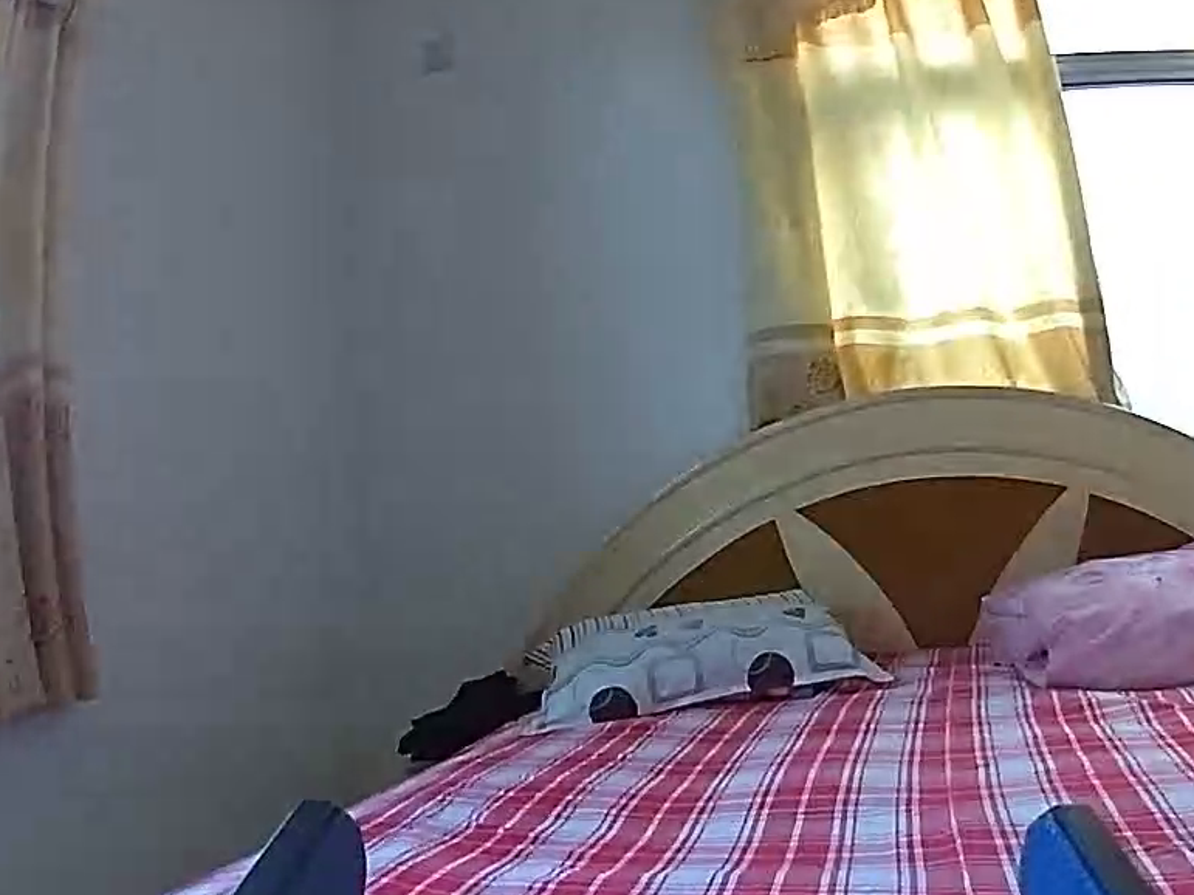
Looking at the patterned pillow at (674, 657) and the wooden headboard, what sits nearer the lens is the patterned pillow.
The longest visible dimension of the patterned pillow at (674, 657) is 0.5 m.
